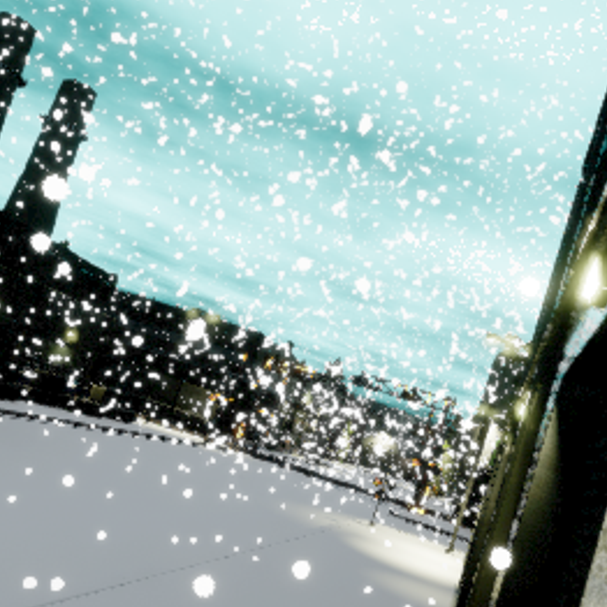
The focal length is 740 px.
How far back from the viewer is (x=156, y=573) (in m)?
12.5

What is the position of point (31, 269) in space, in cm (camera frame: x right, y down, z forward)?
(-1963, -209, 5624)

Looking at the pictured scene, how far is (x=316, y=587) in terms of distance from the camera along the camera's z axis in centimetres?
1559

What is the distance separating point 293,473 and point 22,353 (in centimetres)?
2361

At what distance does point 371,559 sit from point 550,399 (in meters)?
16.1

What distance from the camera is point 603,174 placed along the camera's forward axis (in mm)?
8597

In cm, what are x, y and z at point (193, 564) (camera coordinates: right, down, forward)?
(-207, 507, 1407)

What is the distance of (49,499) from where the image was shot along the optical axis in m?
17.7

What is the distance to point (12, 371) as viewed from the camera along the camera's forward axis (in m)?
39.3

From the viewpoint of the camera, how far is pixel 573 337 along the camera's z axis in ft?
23.6

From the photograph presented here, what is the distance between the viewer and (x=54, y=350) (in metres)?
47.1

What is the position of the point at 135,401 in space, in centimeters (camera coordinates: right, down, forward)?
(-1498, 933, 6817)

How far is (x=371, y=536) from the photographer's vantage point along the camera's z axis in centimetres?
2888

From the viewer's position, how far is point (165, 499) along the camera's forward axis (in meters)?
23.5
